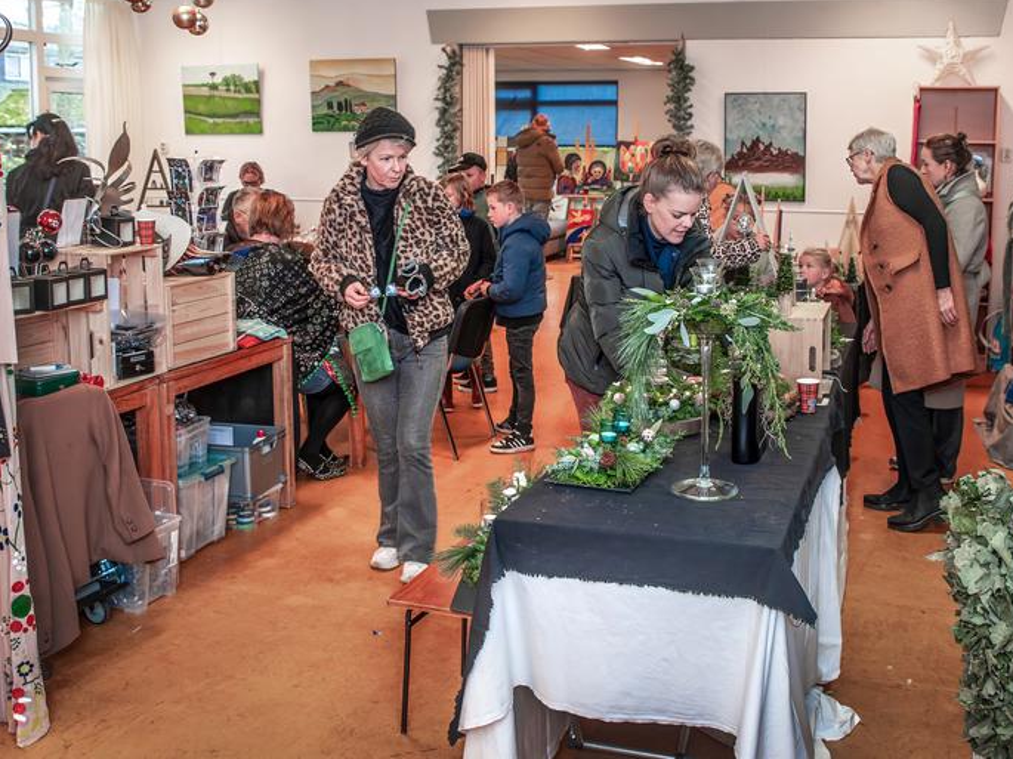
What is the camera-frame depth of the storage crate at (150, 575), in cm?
427.3
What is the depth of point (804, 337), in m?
4.172
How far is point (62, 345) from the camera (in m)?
4.129
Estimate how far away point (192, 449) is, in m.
4.781
